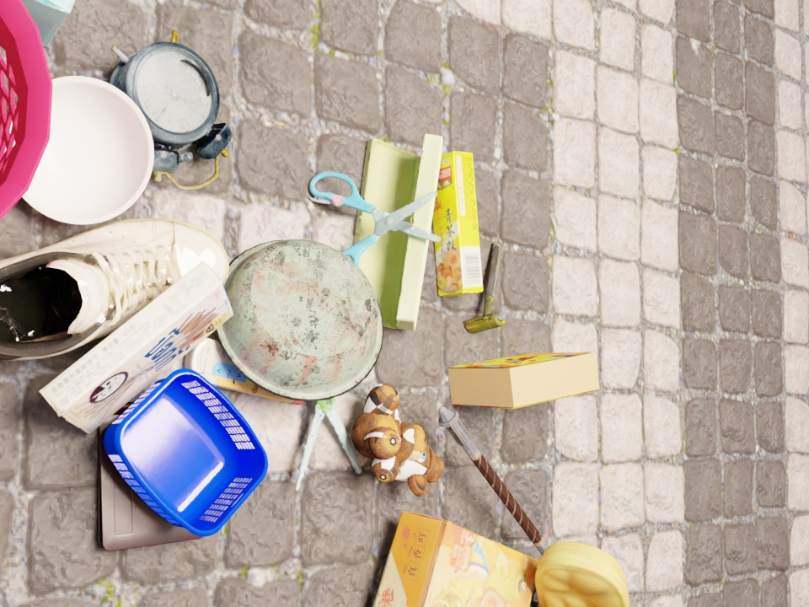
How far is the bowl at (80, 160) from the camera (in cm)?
60.3
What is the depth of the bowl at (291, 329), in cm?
67.2
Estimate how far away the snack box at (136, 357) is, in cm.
58.7
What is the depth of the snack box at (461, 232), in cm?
80.8
